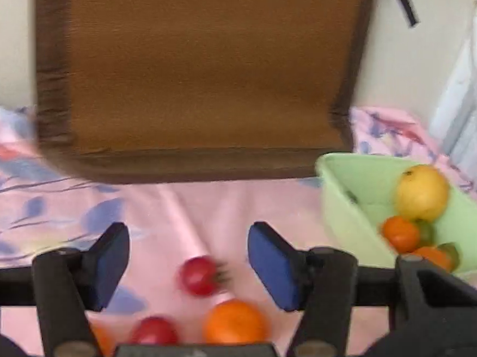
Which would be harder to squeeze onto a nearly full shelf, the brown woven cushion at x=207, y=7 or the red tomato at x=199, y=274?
the brown woven cushion
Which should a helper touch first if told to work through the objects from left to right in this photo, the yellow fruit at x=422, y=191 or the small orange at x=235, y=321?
the small orange
